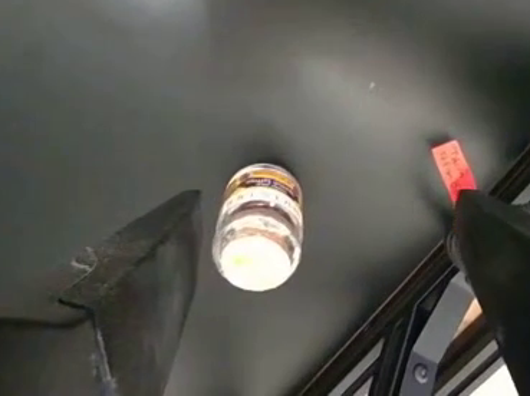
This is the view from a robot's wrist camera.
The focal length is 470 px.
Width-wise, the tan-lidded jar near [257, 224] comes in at 3.9 centimeters.
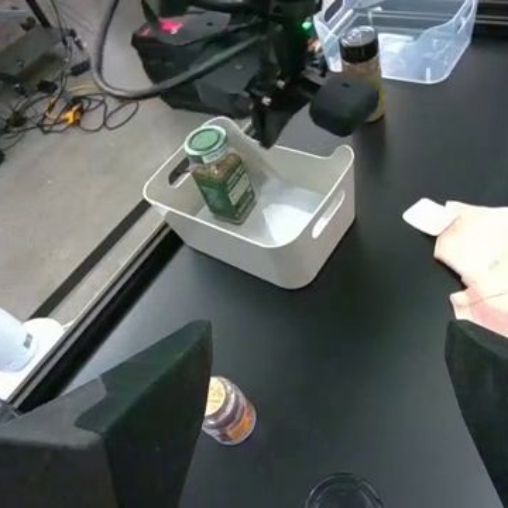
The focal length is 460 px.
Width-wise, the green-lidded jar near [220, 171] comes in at 5.3 centimeters.
